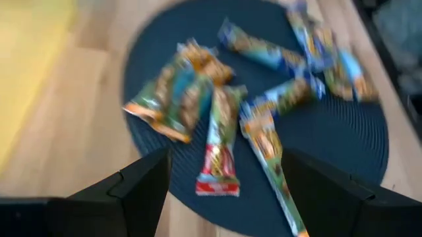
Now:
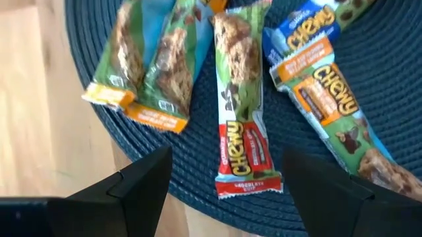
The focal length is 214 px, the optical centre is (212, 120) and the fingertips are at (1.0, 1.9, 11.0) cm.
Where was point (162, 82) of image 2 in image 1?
[179, 113]
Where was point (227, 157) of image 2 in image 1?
[209, 163]
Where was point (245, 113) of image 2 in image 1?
[225, 141]
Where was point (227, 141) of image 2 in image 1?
[211, 154]
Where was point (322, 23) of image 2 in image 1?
[270, 108]
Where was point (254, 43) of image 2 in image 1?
[235, 107]
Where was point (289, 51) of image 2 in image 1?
[252, 117]
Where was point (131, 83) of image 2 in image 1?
[162, 109]
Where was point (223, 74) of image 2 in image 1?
[216, 117]
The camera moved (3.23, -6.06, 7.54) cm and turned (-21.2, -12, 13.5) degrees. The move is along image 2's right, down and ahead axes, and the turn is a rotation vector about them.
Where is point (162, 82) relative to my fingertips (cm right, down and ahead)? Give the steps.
Same point in image 1: (179, 113)
Lens distortion: small
Without the rotation = (179, 113) rotated by (21.2, 12, -13.5) degrees = (213, 33)
Disparity in x = 213 - 162 = 51 px
Pixels from centre = 213 - 212 = 1 px
Depth = (focal length * move right - pixels from centre * move ahead) / disparity = (214 * 3.23 - 1 * 7.54) / 51 = (691.22 - 7.54) / 51 = 683.68 / 51 = 13.4 cm
Right of the camera = (x - centre x) * depth / focal length = (162 - 212) * 13.4 / 214 = -3.1 cm
Down from the camera = (y - centre y) * depth / focal length = (82 - 120) * 13.4 / 214 = -2.4 cm
Offset = (right, down, depth) - fingertips = (-3.1, -2.4, 13.4) - (1.0, 1.9, 11.0) = (-4.1, -4.3, 2.4) cm
Would closing now pinch that exact spot? no
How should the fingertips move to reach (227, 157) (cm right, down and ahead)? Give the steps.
Same point in image 1: (209, 163)
Lens distortion: small
Without the rotation = (209, 163) rotated by (21.2, 12, -13.5) degrees = (255, 77)
Disparity in y = 77 - 157 = -80 px
Pixels from centre = 77 - 120 = -43 px
Depth = (focal length * move down - pixels from centre * move ahead) / disparity = (214 * (-6.06) - (-43) * 7.54) / (-80) = (-1296.84 - (-324.22)) / (-80) = -972.62 / (-80) = 12.2 cm
Right of the camera = (x - centre x) * depth / focal length = (227 - 212) * 12.2 / 214 = 0.9 cm
Down from the camera = (y - centre y) * depth / focal length = (157 - 120) * 12.2 / 214 = 2.1 cm
Offset = (right, down, depth) - fingertips = (0.9, 2.1, 12.2) - (1.0, 1.9, 11.0) = (-0.1, 0.2, 1.2) cm
Would closing now pinch that exact spot? maybe
